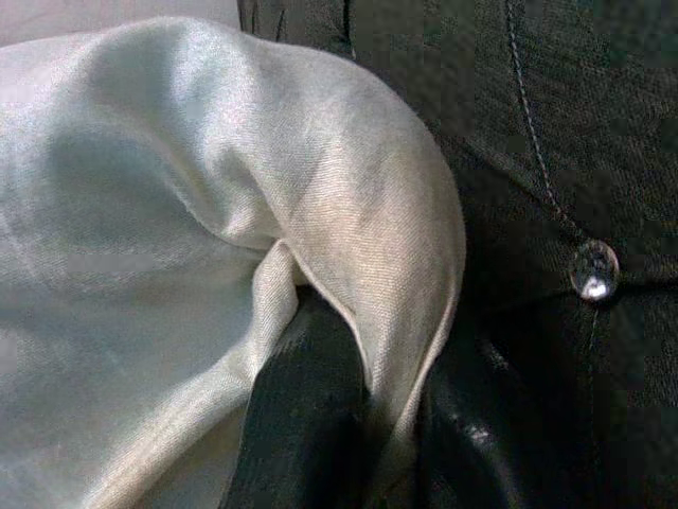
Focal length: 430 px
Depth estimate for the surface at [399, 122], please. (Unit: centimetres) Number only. 6.7
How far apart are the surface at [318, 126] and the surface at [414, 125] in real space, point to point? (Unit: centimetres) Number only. 1.5
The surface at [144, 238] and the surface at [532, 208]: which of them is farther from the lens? surface at [532, 208]
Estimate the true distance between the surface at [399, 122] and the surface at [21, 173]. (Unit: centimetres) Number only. 6.1
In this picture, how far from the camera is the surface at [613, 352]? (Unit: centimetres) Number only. 10.8
